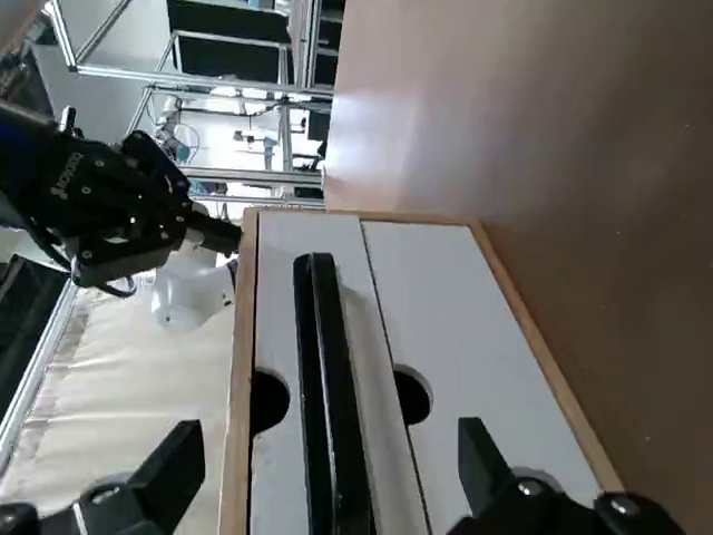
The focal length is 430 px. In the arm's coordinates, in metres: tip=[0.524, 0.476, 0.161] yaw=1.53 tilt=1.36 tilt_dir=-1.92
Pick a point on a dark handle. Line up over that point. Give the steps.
Dark handle: at (338, 478)
Where the gripper would land: (699, 403)
Error right in the picture ~ -0.025 m
Error up in the picture ~ -0.027 m
Picture right, in the arm's axes = (cos(yaw), sin(yaw)) = (cos(1.53), sin(1.53)) = (0.041, 0.999)
Picture up, in the arm's axes = (-sin(yaw), cos(yaw)) = (-0.999, 0.041)
Move = error right * picture right + error up * picture up = -0.025 * (0.041, 0.999) + (-0.027) * (-0.999, 0.041) = (0.026, -0.026) m
New position = tip + move = (0.524, 0.476) + (0.026, -0.026) = (0.550, 0.450) m
Distance to move = sqrt(0.026**2 + (-0.026)**2) = 0.037 m
Already lined up (within 0.02 m)? 0.037 >= 0.02, so no
